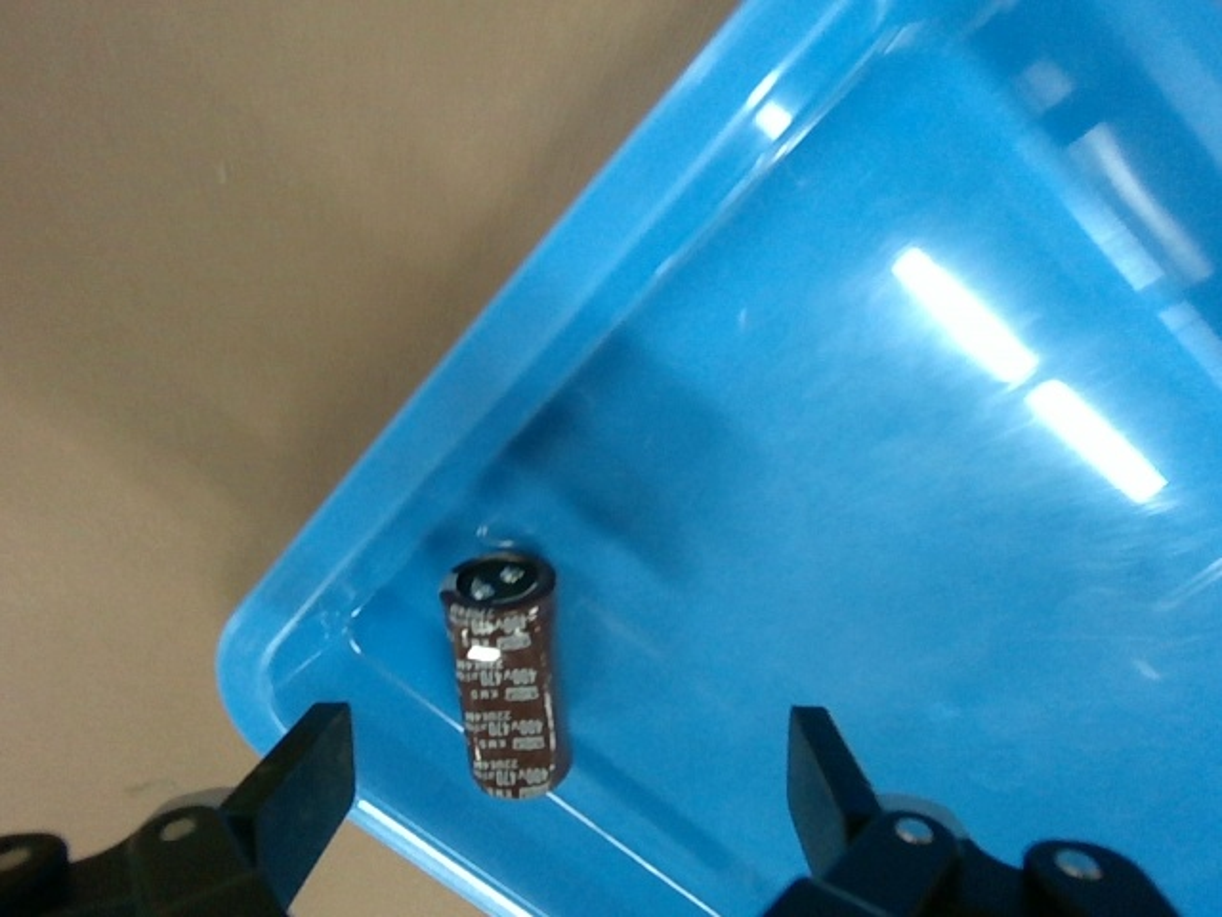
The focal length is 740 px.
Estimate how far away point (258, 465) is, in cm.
20.1
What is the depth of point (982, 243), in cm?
15.9
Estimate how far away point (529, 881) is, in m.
0.219
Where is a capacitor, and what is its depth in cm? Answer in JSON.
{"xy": [505, 667], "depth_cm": 19.1}
